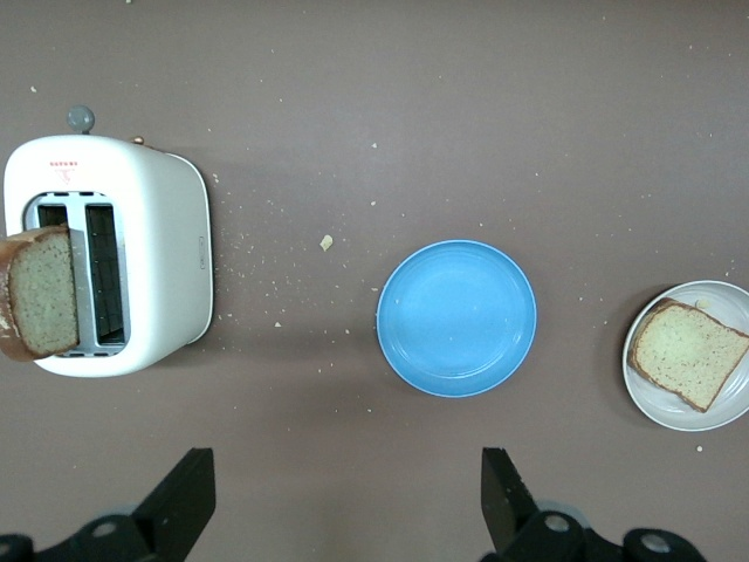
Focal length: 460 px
<question>The plate near (457, 310) is the target. Does the slice need to go farther from the camera or closer to it to reach it? Answer with one word.</question>
<answer>farther</answer>
<question>For the toaster to end up at the plate near (457, 310), does it shift right or left?</question>
<answer>right</answer>
<question>To get the slice over to the plate near (457, 310), would it have to go right or left in the image?</question>
<answer>right</answer>
